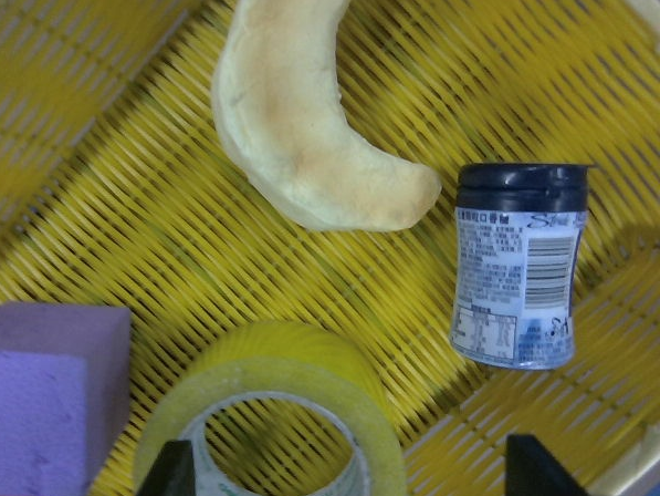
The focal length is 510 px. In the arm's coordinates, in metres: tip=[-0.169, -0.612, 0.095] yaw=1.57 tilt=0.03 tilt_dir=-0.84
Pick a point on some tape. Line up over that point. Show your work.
Tape: pixel (292, 362)
Spot straight below the gripper: (342, 404)
Gap right in the picture ≈ -0.019 m
Gap up in the picture ≈ 0.017 m
Picture right, in the arm's axes = (cos(yaw), sin(yaw)) = (cos(1.57), sin(1.57)) = (0.001, 1.000)
Picture up, in the arm's axes = (-sin(yaw), cos(yaw)) = (-1.000, 0.001)
Move = gap right * picture right + gap up * picture up = -0.019 * (0.001, 1.000) + 0.017 * (-1.000, 0.001) = (-0.017, -0.019) m
Target = tip + move = (-0.169, -0.612) + (-0.017, -0.019) = (-0.186, -0.631) m
Distance to move = sqrt((-0.017)^2 + (-0.019)^2) = 0.025 m
Lined up before moving (within 0.02 m)? 0.025 >= 0.02, so no
